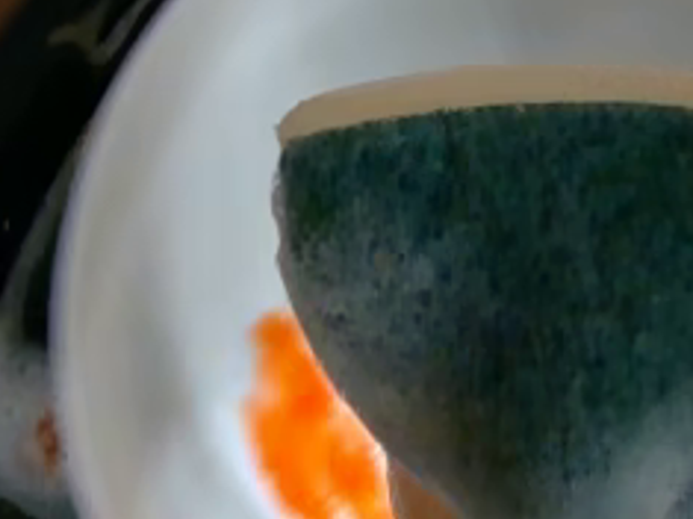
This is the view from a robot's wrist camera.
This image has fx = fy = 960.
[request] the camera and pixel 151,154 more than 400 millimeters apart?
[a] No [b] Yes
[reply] a
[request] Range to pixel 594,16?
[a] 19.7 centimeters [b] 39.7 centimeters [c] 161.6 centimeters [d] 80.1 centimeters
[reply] a
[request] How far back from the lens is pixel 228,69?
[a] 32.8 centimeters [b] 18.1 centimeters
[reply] b
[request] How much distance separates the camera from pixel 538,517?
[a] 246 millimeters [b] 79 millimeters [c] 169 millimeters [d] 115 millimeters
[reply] b
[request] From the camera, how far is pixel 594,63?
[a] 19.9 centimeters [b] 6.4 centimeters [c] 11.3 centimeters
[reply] a
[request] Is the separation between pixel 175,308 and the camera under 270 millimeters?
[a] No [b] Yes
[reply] b
